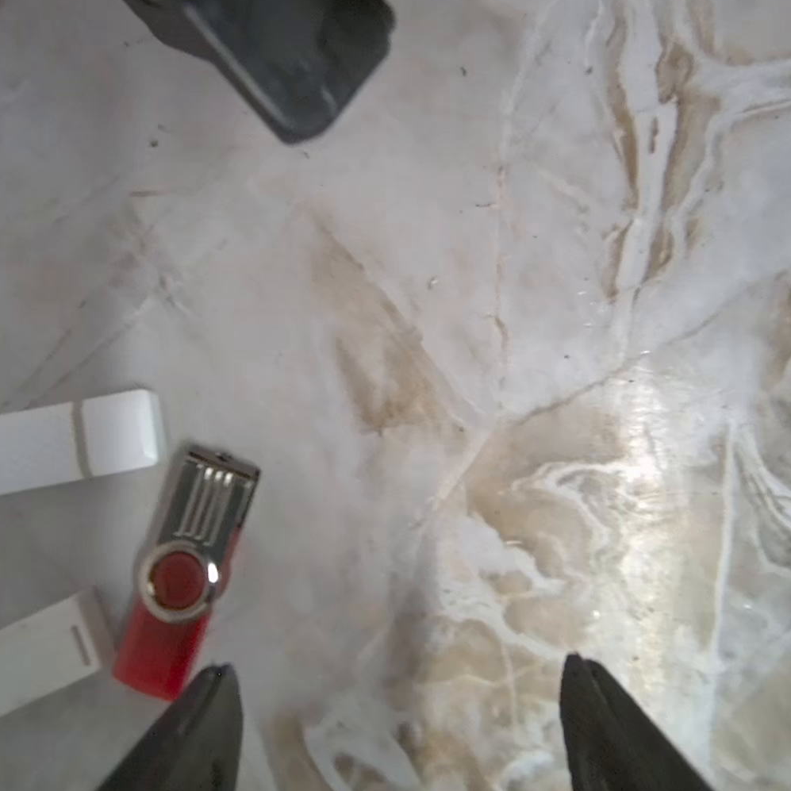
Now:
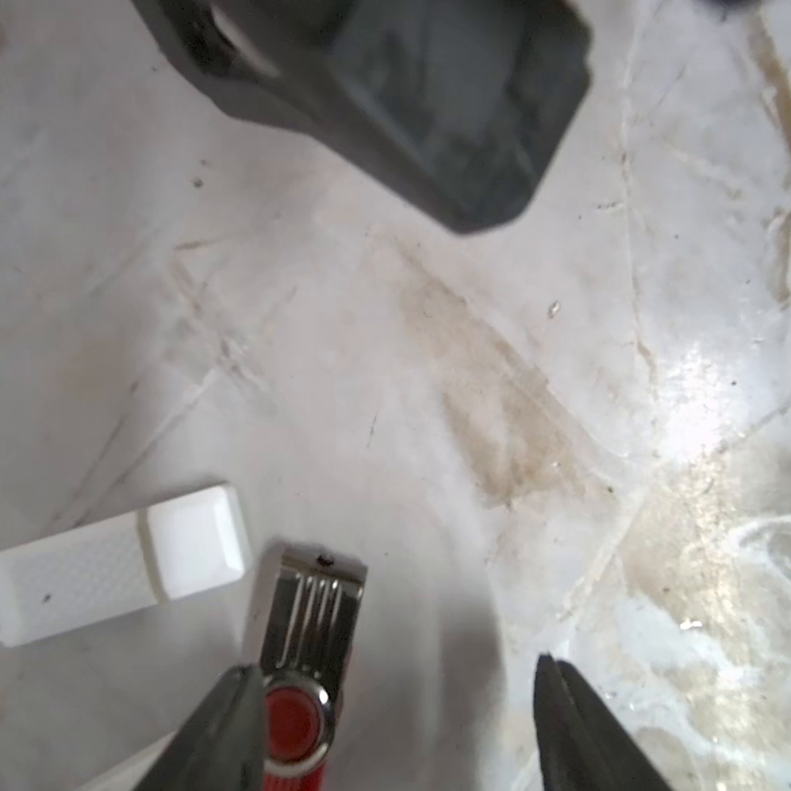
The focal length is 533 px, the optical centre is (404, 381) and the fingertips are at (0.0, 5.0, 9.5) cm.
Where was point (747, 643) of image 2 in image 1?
[555, 560]
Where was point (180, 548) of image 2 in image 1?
[106, 435]
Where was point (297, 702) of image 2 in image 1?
[187, 564]
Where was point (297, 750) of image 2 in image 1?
[182, 601]
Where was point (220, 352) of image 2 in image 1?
[157, 284]
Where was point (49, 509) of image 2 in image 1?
out of view
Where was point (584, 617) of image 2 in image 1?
[430, 528]
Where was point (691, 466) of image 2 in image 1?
[526, 417]
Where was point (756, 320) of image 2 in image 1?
[589, 310]
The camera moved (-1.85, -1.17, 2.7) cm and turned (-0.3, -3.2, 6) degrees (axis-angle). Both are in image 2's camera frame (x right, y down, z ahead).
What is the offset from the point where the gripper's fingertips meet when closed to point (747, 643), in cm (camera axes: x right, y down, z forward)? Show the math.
In image 1: (555, 560)
Lens distortion: small
With the camera's turn undone = (555, 560) rotated by (0.3, 3.2, -6) degrees = (606, 542)
Parallax in x = 606 - 747 = -141 px
Pixels from centre = 606 - 404 = 202 px
Depth = (focal length * move right - pixels from centre * move ahead) / parallax = (533 * (-1.85) - 202 * 2.7) / (-141) = (-986.05 - 545.4) / (-141) = -1531.45 / (-141) = 10.9 cm
Right of the camera: about 7.0 cm
Down from the camera: about 5.0 cm
From the fingertips = (right, down, depth) - fingertips = (7.0, 5.0, 10.9) - (0.0, 5.0, 9.5) = (7.0, 0.0, 1.4) cm
Between the fingers? no
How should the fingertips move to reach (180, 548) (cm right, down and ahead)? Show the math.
In image 1: (106, 435)
Lens distortion: small
With the camera's turn undone = (106, 435) rotated by (0.3, 3.2, -6) degrees = (151, 459)
Parallax in y = 459 - 548 = -89 px
Pixels from centre = 459 - 381 = 78 px
Depth = (focal length * move down - pixels from centre * move ahead) / parallax = (533 * (-1.17) - 78 * 2.7) / (-89) = (-623.61 - 210.6) / (-89) = -834.21 / (-89) = 9.4 cm
Right of the camera = (x - centre x) * depth / focal length = (180 - 404) * 9.4 / 533 = -4.0 cm
Down from the camera = (y - centre y) * depth / focal length = (548 - 381) * 9.4 / 533 = 2.9 cm
From the fingertips = (right, down, depth) - fingertips = (-4.0, 2.9, 9.4) - (0.0, 5.0, 9.5) = (-4.0, -2.1, -0.1) cm
Between the fingers? no
